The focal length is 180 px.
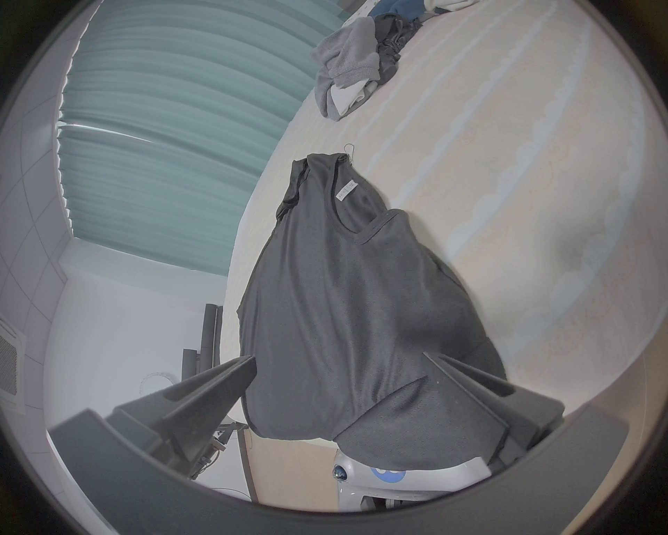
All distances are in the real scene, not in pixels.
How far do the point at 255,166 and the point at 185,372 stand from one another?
2291 millimetres

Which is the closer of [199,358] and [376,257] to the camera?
[376,257]

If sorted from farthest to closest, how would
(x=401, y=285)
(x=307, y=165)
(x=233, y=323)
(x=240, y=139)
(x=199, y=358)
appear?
(x=199, y=358), (x=240, y=139), (x=233, y=323), (x=307, y=165), (x=401, y=285)

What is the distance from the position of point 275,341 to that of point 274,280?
12.7 cm

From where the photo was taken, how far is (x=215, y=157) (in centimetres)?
124.1

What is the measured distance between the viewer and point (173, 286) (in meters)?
1.93

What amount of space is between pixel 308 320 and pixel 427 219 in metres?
0.19

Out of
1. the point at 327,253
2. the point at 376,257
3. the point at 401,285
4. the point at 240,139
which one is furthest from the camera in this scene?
the point at 240,139

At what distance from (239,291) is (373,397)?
2.378ft

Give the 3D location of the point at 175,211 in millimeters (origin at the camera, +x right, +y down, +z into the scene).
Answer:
(-1666, -590, 1466)

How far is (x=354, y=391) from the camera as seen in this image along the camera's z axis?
0.476 ft

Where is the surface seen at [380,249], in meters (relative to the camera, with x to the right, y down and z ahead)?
(0.044, -0.017, 0.166)

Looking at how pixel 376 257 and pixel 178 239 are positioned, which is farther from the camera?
pixel 178 239

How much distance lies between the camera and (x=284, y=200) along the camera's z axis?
0.40 metres

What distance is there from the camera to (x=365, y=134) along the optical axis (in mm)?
241

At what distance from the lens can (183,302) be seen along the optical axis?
6.412 feet

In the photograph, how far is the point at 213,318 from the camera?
2.04 metres

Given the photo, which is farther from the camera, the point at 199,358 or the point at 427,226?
the point at 199,358

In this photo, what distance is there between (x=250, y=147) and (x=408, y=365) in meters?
1.76

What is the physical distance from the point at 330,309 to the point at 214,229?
216.7 centimetres

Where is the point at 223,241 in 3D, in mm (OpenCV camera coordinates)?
(-1348, -322, 1997)

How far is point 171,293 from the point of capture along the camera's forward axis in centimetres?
188.1

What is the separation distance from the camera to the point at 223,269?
2360 millimetres
